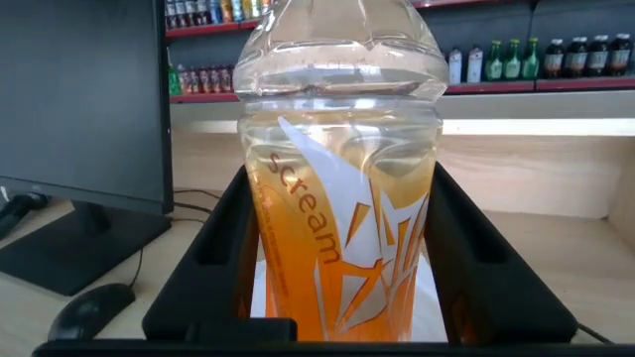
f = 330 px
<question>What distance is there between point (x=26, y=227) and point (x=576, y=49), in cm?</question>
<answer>~205.1 cm</answer>
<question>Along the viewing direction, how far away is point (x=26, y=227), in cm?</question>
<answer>~54.9 cm</answer>
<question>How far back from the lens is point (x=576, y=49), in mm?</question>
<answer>~1481 mm</answer>
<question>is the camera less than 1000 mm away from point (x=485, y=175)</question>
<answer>Yep</answer>
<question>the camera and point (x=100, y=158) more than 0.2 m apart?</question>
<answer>Yep</answer>
